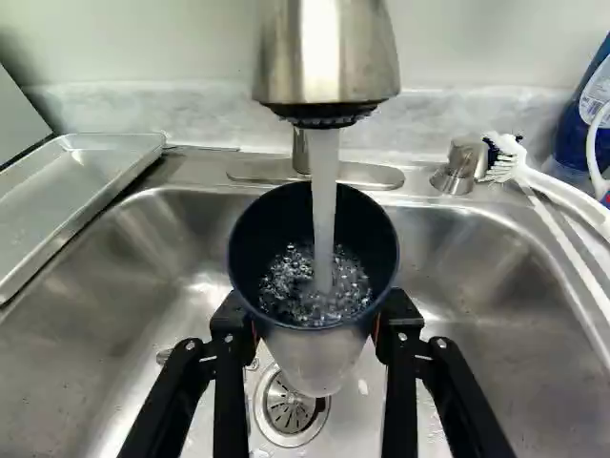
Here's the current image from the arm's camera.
Depth to the surface at (232, 347), please. (Unit: cm) Round it. Write numbers in words. Twelve centimetres.
Depth to the surface at (536, 104), please. (Unit: cm) Round it. Write numbers in words. Thirty centimetres.
Depth to the surface at (140, 152), please. (Unit: cm) Round it. Write numbers in words. Thirty-nine centimetres.
